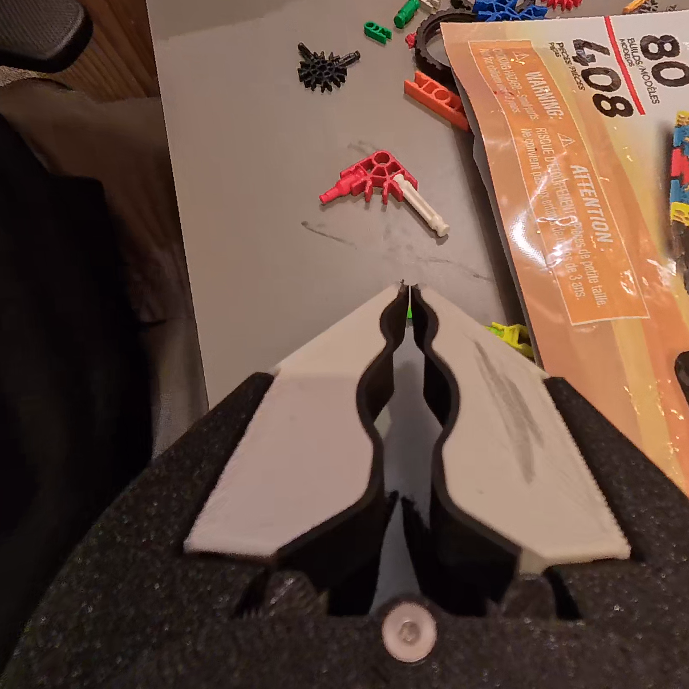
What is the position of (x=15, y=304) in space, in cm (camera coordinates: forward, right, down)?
(22.0, -13.6, -1.7)

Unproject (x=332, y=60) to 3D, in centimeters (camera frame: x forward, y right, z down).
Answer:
(22.3, -0.3, -13.7)

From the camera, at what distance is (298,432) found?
0.085 meters

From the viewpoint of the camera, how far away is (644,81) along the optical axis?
0.194m

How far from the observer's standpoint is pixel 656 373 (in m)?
0.140

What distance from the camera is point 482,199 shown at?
190 mm

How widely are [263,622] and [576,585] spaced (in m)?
0.039

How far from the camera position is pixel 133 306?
1.030 feet

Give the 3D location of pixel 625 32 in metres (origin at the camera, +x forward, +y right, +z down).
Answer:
(0.202, 0.137, -0.152)

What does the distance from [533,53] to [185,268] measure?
0.234 m

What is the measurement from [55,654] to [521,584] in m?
0.056

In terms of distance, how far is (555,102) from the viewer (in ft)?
0.597

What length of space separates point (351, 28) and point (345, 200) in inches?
4.14

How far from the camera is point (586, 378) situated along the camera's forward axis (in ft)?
0.459

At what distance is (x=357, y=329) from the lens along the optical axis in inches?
4.38

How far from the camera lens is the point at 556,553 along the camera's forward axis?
0.198 ft

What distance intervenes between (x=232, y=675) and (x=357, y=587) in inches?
4.07
